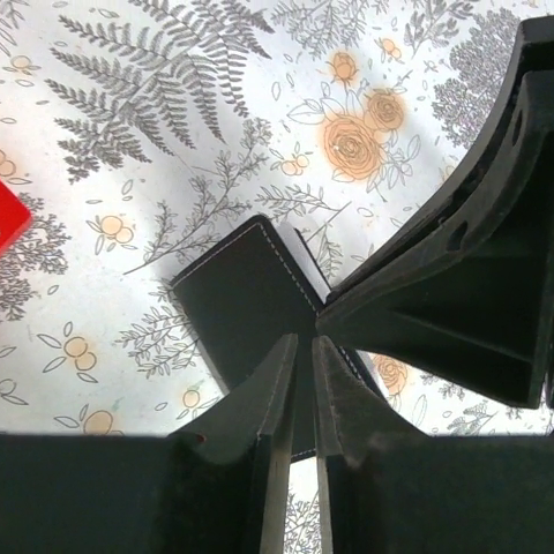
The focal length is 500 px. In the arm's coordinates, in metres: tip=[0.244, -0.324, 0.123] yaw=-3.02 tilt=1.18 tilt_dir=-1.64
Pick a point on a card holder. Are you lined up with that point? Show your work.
Card holder: at (247, 297)
Going straight down, the gripper lands at: (213, 372)
Offset right in the picture ~ 0.002 m
Offset up in the picture ~ 0.029 m
Picture right, in the arm's axes = (cos(yaw), sin(yaw)) = (cos(-3.02), sin(-3.02)) = (-0.993, -0.121)
Picture up, in the arm's axes = (-sin(yaw), cos(yaw)) = (0.121, -0.993)
Move = offset right * picture right + offset up * picture up = 0.002 * (-0.993, -0.121) + 0.029 * (0.121, -0.993) = (0.002, -0.029) m
New position = tip + move = (0.244, -0.324) + (0.002, -0.029) = (0.246, -0.353) m
Distance to move = sqrt(0.002**2 + (-0.029)**2) = 0.029 m
Lined up (within 0.02 m)? 0.029 >= 0.02, so no
